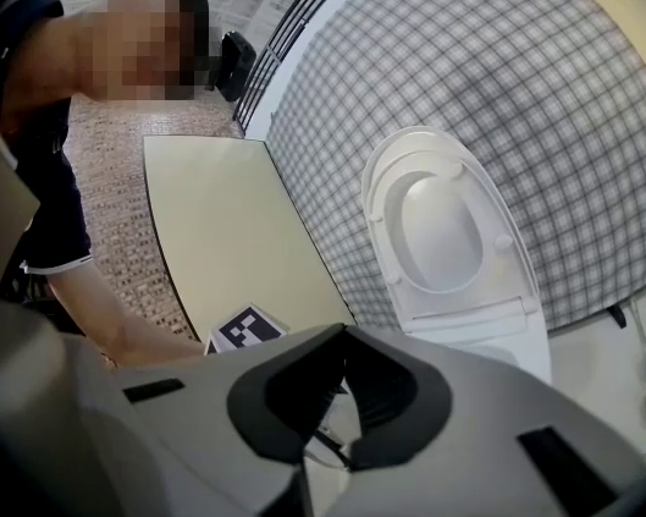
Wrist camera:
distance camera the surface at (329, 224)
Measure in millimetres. It's 1083 millimetres away.
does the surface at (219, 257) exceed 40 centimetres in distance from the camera Yep
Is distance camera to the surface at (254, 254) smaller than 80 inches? Yep
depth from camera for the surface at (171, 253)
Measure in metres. Estimated at 0.743 metres.
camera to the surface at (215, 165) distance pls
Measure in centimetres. The depth is 98.2 centimetres.
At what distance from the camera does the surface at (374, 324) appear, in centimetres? Around 114.8 centimetres.
